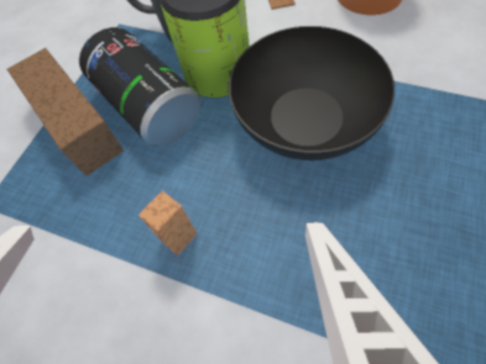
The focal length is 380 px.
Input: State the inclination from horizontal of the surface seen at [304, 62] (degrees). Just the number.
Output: 46
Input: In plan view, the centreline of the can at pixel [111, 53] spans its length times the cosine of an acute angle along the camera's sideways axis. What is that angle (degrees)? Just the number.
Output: 48
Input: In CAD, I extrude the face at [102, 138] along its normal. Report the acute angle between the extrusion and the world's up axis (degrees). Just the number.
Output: 90
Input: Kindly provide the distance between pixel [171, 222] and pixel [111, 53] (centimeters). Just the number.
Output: 17.9
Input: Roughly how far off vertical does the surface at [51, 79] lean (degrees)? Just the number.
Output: 90
